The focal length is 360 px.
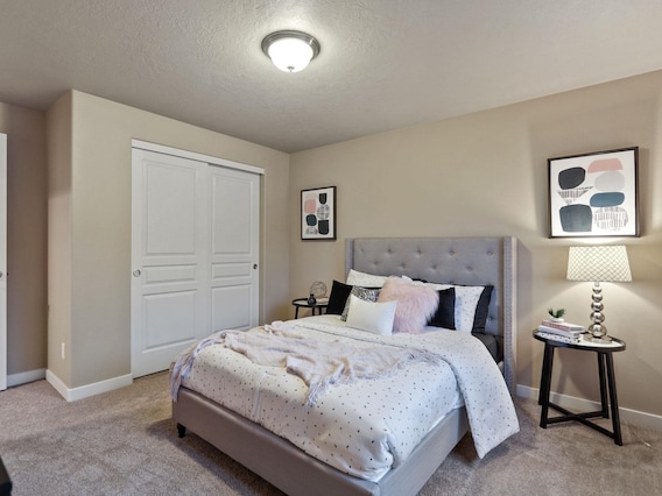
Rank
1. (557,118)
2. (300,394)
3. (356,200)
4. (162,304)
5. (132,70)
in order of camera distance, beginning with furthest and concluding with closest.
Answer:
(356,200), (162,304), (557,118), (132,70), (300,394)

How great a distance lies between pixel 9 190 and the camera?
3.04 metres

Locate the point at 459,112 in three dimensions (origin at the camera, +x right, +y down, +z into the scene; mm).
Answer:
(1149, -1217, 3265)

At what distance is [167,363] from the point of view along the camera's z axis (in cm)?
350

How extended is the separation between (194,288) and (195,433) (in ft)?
5.80

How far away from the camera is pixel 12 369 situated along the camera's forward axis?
3064 millimetres

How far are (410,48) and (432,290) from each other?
1.74 meters

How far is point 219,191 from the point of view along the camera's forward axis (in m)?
3.94

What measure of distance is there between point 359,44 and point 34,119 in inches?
119

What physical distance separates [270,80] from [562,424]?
125 inches

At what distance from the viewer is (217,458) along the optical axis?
2.06 metres

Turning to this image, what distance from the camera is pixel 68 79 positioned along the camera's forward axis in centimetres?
258

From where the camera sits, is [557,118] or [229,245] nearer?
[557,118]

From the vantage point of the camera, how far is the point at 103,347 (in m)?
2.96

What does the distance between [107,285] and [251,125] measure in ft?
6.54

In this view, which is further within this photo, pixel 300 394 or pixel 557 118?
pixel 557 118

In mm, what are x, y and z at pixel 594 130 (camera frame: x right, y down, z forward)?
(1959, -871, 2748)

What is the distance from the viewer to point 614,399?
2.32 metres

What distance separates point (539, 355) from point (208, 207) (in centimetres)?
338

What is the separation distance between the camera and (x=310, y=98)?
2.93 metres

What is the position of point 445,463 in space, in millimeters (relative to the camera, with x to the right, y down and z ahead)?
(639, 1209, 2035)

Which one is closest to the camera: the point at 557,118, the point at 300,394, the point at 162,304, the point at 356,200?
the point at 300,394

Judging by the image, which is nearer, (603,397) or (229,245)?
(603,397)
